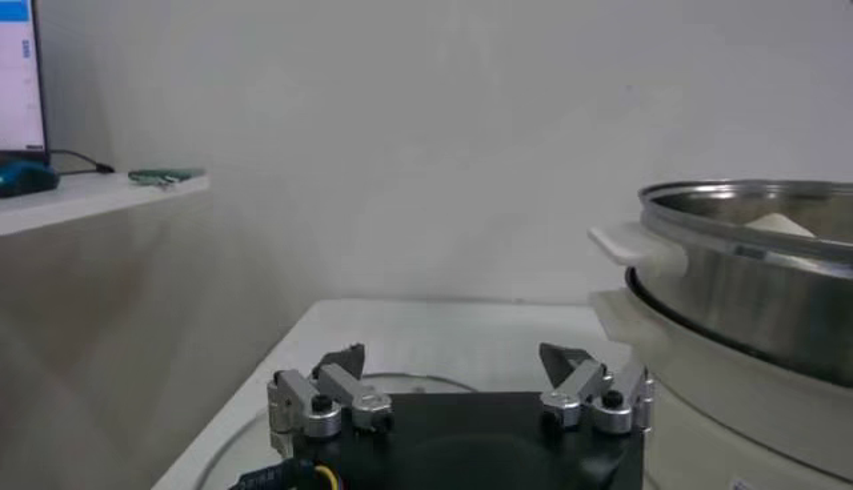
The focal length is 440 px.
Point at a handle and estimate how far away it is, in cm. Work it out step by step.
Location: (635, 246)
Opposite edges: (588, 232), (687, 259)
Span in pixels = sqrt((687 - 588)^2 + (259 - 232)^2) = 103 px
True span ≈ 7.6 cm
Depth = focal length * true span / span in pixels = 440 * 7.6 / 103 = 32.5 cm
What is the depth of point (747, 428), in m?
0.259
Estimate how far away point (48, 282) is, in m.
0.778
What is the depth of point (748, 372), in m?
0.251
